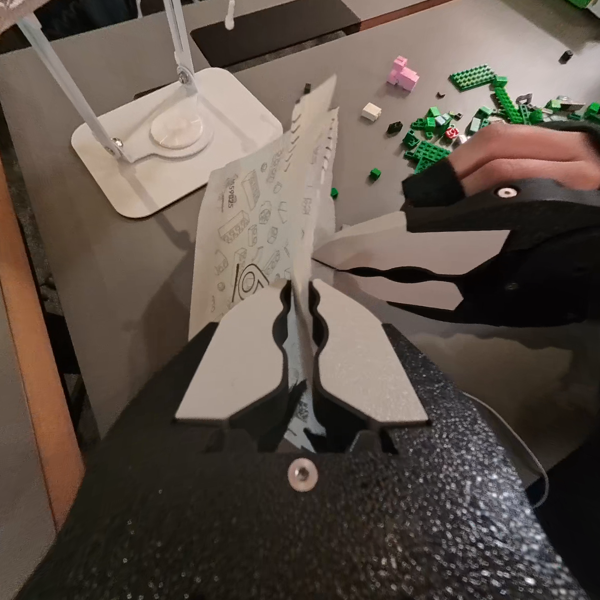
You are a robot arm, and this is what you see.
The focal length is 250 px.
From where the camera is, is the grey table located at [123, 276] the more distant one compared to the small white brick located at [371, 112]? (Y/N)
N
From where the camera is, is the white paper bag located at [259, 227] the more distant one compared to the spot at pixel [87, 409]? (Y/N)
N
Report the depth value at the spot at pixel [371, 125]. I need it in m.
0.337 m
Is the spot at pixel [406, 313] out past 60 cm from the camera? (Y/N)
N
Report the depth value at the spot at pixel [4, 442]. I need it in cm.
16.9 cm
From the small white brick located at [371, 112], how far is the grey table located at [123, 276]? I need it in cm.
36.3 cm
